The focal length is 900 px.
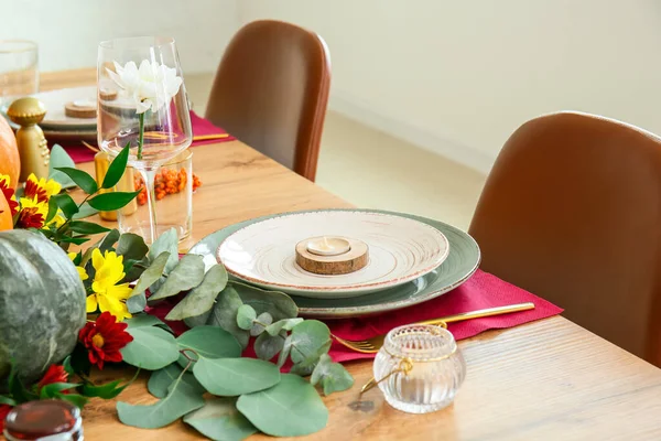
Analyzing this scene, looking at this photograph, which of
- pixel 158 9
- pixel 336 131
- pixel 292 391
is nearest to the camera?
pixel 292 391

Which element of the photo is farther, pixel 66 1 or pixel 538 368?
pixel 66 1

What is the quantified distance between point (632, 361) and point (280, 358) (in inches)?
12.5

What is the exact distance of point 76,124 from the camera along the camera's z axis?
1516 mm

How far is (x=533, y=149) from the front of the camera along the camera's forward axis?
4.00ft

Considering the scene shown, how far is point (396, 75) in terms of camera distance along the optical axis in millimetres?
4242

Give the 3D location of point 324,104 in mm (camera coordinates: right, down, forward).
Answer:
(-12, -225, 1749)

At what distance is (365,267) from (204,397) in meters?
0.25

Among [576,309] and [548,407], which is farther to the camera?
[576,309]

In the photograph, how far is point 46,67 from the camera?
5320 millimetres

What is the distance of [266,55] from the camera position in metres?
1.90

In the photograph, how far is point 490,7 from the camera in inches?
140

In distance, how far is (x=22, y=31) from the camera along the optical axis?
5113mm

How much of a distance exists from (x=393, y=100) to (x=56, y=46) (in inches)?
84.6

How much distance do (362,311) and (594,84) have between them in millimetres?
2574

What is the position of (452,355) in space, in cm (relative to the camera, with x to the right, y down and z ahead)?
(10, 11, 71)

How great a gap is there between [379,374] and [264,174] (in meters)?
0.72

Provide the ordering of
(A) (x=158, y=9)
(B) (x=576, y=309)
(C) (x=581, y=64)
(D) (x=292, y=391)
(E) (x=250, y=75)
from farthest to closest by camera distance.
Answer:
1. (A) (x=158, y=9)
2. (C) (x=581, y=64)
3. (E) (x=250, y=75)
4. (B) (x=576, y=309)
5. (D) (x=292, y=391)

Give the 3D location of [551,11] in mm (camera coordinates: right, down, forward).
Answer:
(806, -762, 3293)

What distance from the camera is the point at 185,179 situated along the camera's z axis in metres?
1.10

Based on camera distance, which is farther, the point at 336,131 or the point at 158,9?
the point at 158,9

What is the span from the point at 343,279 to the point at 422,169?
296 cm

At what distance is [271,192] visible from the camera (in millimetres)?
1311
